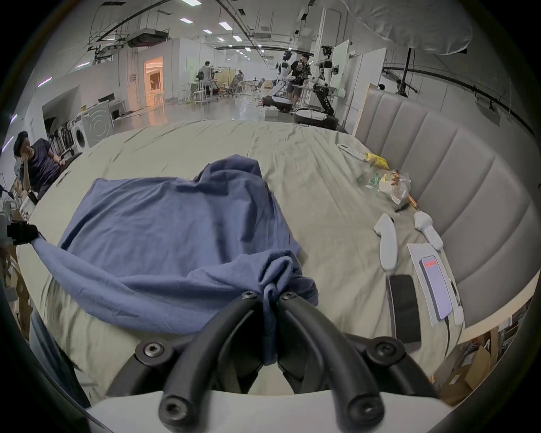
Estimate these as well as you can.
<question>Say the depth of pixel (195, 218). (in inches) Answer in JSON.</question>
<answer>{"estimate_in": 11.4}</answer>
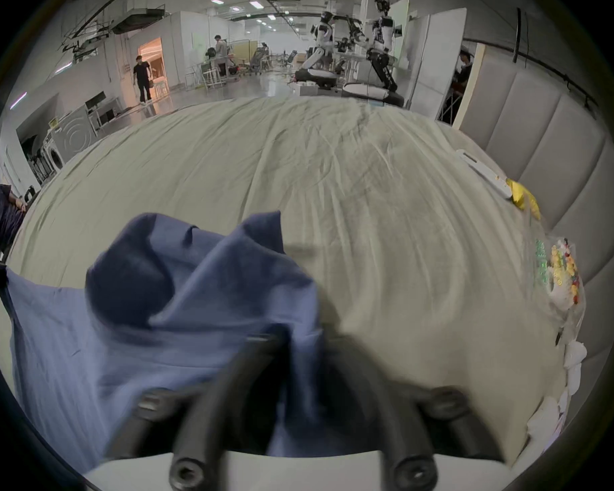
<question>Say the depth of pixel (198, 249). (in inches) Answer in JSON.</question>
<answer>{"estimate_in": 4.6}</answer>
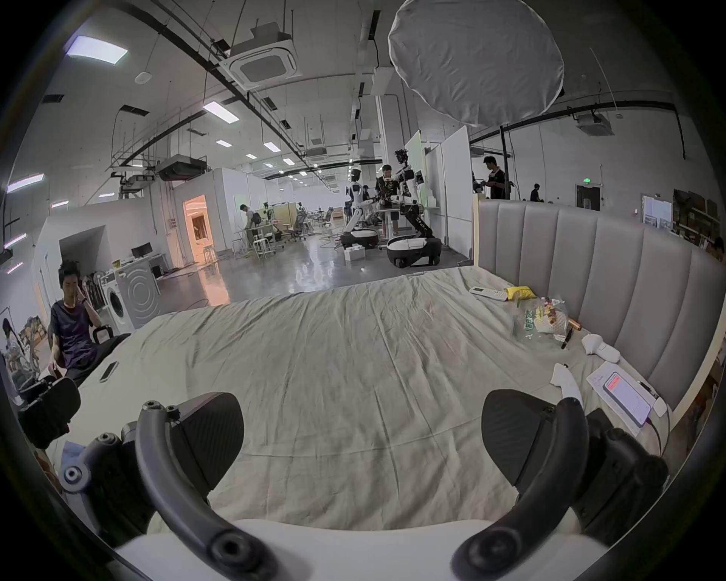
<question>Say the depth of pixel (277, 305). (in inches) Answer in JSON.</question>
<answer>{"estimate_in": 34.4}</answer>
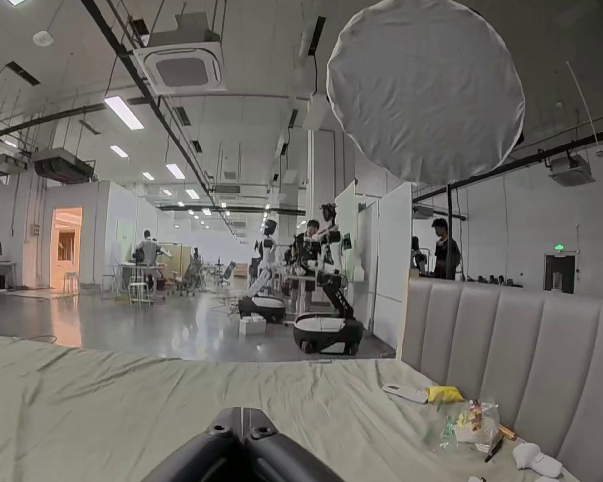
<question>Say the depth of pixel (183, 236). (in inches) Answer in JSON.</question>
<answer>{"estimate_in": 273.5}</answer>
